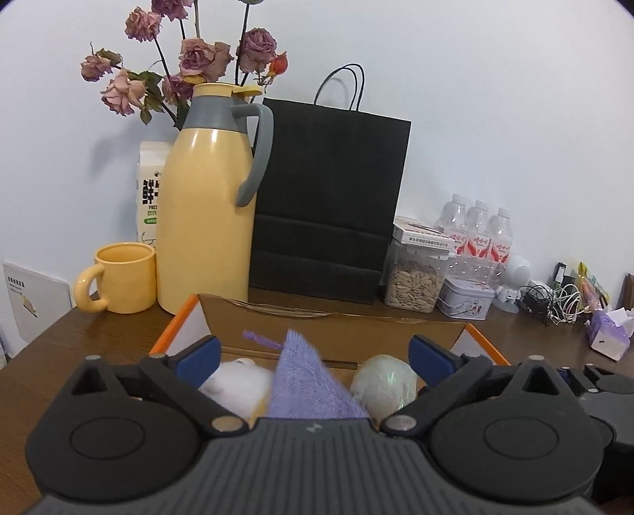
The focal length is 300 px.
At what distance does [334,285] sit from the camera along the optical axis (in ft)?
1.668

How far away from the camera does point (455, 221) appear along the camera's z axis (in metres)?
0.566

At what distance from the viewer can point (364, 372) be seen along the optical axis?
263 mm

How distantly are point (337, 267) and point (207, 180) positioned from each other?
0.262 metres

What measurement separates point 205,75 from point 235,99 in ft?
0.263

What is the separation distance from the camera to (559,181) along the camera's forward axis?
552 millimetres

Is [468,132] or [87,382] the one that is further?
[468,132]

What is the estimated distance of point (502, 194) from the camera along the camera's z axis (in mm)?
571

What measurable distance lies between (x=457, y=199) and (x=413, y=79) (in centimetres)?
26.7

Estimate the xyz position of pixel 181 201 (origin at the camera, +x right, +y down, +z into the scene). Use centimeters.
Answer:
(-16.1, -7.6, 32.5)

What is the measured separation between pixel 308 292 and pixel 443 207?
0.340 m

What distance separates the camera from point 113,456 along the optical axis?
0.129ft

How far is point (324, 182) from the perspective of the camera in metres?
0.467

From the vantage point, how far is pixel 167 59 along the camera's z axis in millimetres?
471

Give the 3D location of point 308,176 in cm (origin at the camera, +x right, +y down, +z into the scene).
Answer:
(-1.1, -14.4, 46.6)

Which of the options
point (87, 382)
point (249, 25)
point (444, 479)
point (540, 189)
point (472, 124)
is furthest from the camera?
point (540, 189)

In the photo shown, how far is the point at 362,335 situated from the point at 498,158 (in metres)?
0.532

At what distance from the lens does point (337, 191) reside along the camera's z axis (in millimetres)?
469

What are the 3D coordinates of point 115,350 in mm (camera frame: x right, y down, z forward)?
(-227, 97, 271)

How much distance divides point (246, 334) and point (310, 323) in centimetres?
7.2

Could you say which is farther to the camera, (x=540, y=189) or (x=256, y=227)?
(x=540, y=189)

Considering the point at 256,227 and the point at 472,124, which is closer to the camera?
the point at 256,227

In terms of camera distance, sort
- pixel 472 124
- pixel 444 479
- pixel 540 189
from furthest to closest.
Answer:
1. pixel 540 189
2. pixel 472 124
3. pixel 444 479
